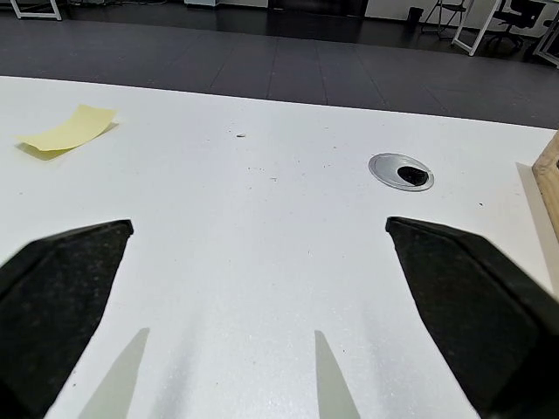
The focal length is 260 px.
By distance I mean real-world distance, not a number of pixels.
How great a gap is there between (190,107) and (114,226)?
28.1cm

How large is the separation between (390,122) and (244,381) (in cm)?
33.6

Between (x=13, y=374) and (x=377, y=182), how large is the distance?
25.8 cm

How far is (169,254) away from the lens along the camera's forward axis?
175 mm

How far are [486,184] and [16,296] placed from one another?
0.339 metres

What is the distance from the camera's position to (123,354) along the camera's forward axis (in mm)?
130

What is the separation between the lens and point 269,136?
0.966 feet

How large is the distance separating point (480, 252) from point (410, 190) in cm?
20.1

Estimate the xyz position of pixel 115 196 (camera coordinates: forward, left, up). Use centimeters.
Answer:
(21.1, 12.5, 1.7)

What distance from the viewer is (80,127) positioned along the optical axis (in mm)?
275

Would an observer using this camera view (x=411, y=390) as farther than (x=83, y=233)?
Yes

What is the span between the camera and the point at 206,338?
0.139 metres

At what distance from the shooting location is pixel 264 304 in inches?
6.09

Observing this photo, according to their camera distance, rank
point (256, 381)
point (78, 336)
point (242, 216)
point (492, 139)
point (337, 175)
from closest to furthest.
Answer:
1. point (78, 336)
2. point (256, 381)
3. point (242, 216)
4. point (337, 175)
5. point (492, 139)

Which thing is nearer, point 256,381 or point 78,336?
point 78,336

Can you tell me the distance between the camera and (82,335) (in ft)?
0.232

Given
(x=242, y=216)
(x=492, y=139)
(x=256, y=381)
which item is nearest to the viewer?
(x=256, y=381)

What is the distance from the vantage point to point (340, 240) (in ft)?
0.637

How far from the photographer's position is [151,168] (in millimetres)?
239

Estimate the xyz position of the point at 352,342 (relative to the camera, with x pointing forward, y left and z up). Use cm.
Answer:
(14.3, -4.3, -6.8)

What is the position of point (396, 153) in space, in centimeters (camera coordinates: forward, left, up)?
(28.9, -13.4, 7.1)

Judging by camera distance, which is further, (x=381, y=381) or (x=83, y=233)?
(x=381, y=381)

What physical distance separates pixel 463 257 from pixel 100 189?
0.242 meters
